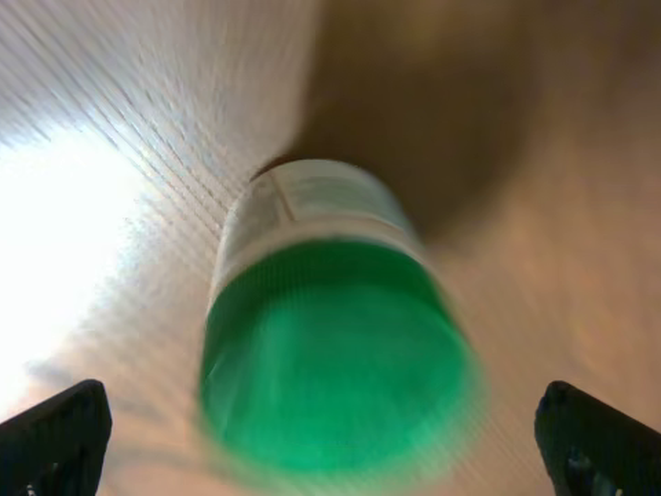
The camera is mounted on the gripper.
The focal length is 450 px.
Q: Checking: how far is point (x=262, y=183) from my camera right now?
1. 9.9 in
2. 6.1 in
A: 2
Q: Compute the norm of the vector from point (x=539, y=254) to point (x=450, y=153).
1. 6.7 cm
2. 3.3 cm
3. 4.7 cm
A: 1
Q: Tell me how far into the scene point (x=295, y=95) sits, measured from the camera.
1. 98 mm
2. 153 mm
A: 2
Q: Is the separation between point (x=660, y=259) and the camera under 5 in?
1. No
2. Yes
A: 1
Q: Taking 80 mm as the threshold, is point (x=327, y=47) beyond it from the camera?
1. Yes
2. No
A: 1
